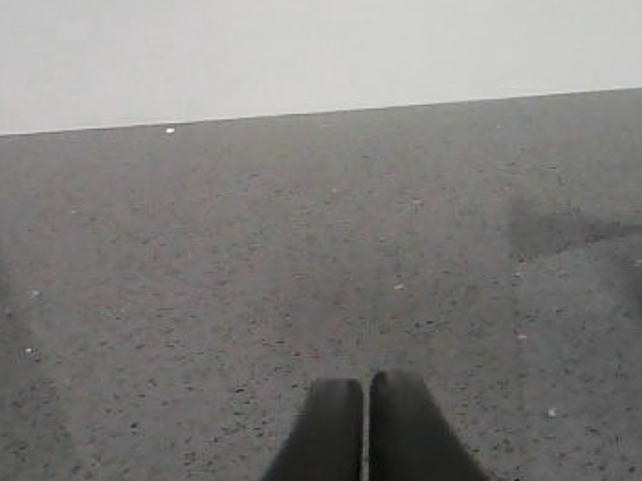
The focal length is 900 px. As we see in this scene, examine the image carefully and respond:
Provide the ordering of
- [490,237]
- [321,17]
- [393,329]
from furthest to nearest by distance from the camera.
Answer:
[321,17] > [490,237] > [393,329]

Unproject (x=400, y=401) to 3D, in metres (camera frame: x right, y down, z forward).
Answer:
(0.010, 0.019, 0.108)

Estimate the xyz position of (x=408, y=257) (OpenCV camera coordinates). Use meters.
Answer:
(0.040, 0.008, 0.410)

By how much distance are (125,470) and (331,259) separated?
0.154 m

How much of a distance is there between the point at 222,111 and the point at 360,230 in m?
0.234

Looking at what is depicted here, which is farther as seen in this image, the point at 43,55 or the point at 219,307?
the point at 43,55

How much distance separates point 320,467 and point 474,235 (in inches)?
13.49

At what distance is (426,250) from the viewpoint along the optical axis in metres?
0.415

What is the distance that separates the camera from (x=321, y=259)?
414mm

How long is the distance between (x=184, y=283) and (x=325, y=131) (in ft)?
0.724

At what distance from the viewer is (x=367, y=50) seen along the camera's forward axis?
0.626 m

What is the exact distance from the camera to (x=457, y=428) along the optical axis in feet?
0.959

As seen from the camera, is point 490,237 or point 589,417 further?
point 490,237

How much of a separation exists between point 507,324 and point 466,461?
26.2 cm

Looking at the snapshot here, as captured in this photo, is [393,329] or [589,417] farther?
[393,329]

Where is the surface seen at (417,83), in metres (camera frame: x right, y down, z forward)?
(0.069, -0.111, 0.638)

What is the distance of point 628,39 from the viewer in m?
0.626

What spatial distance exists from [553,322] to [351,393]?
0.826 feet

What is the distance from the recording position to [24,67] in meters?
0.625

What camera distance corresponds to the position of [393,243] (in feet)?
1.388

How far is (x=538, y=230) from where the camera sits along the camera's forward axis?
0.426 m

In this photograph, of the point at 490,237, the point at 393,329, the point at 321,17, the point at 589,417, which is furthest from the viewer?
the point at 321,17

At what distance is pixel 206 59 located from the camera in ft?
2.055
